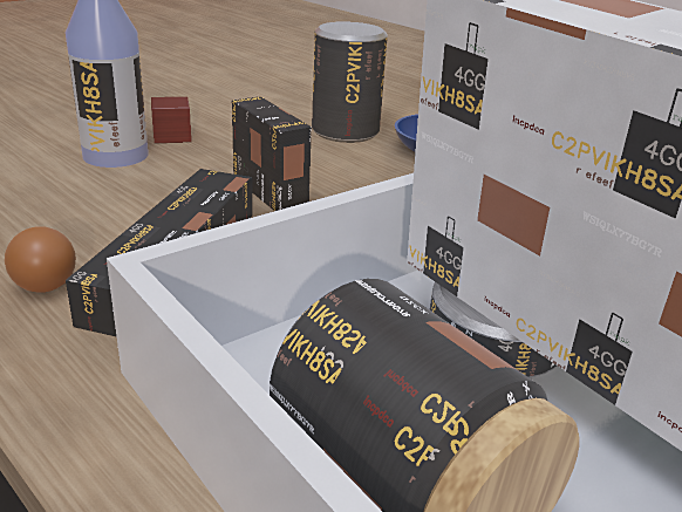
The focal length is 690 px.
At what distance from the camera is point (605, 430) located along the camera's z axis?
0.37m

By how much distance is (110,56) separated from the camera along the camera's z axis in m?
0.59

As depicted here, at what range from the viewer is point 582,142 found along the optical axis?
0.30 meters

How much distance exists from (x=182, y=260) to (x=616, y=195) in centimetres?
21.8

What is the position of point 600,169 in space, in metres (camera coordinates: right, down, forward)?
(0.112, -0.037, 0.298)

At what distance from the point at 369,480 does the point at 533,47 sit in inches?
7.75

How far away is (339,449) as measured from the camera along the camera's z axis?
0.28 metres

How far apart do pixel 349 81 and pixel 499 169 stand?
376 mm

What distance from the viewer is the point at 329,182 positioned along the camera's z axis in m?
0.64

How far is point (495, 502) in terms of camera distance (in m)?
0.25

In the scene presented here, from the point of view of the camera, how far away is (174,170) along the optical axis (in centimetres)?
64.1

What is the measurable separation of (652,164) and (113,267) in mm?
255

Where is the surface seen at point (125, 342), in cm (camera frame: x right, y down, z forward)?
(-11.4, 4.6, 36.9)

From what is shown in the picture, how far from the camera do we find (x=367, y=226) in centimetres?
44.9

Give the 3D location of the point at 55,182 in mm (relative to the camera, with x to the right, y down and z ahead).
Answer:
(-249, -65, 606)

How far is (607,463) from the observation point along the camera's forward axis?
1.142 ft

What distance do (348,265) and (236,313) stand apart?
0.278 ft

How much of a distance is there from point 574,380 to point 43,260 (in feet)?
1.08
